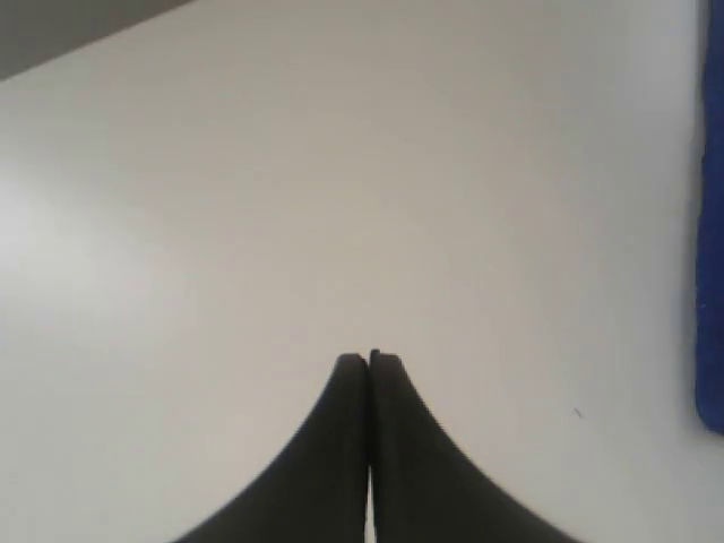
Q1. Camera-to-towel seen at [712, 226] range? [cm] Return JSON.
A1. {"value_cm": 29.6}

Q2. What's the 3D distance the towel seen at [712, 226] to pixel [162, 320]? [cm] Return JSON.
A2. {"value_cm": 31.5}

Q3. What distance is pixel [686, 213] from the camera at? [cm] Return JSON.
A3. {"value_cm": 31.3}

